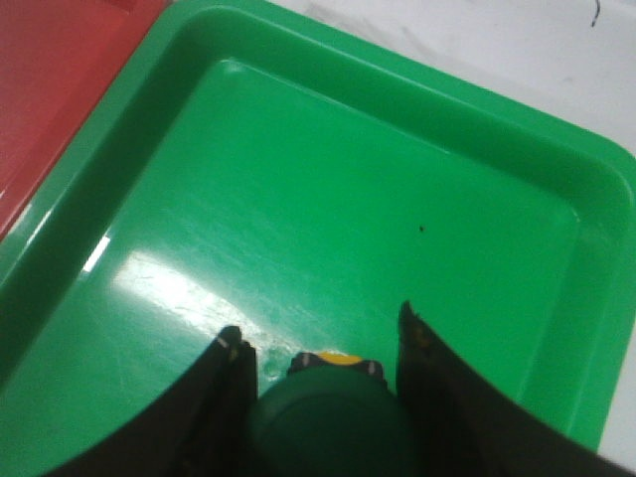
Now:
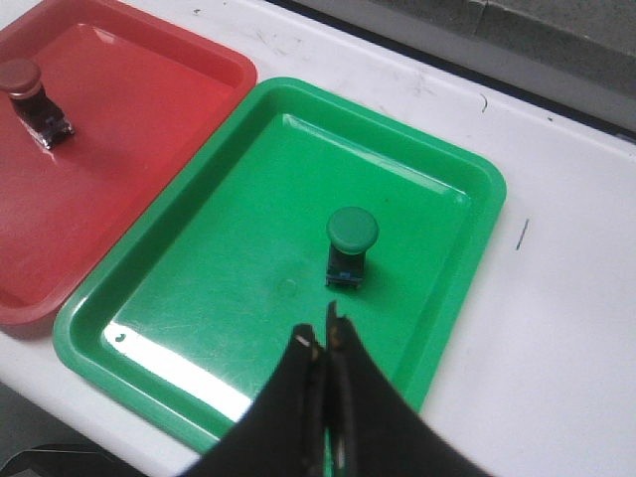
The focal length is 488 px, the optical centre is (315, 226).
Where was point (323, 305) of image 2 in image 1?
hidden
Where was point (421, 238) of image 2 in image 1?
[490, 304]
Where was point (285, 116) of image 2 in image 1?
[228, 64]
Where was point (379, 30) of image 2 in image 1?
out of view
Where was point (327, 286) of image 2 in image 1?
hidden
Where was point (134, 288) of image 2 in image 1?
out of view
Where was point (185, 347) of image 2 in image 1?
out of view
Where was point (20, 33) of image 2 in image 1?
out of view
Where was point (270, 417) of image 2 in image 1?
on the gripper
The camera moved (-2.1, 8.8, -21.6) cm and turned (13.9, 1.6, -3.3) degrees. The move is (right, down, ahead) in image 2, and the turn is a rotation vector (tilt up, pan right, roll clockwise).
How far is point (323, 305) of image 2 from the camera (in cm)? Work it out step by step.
In image 1: hidden, so can't triangulate
Depth ≈ 40.0 cm
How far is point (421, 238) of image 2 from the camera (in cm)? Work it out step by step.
In image 1: (490, 304)
Lens distortion: small
Without the rotation = (490, 304) rotated by (-13.9, -1.6, 3.3) degrees = (479, 442)
Shift in y = 442 - 238 = 204 px
Pixels from centre = 442 - 226 = 216 px
Depth = (focal length · move down - pixels from centre · move ahead) / shift = (488 · 8.8 - 216 · (-21.6)) / 204 = (4294.4 - (-4665.6)) / 204 = 8960 / 204 = 43.9 cm
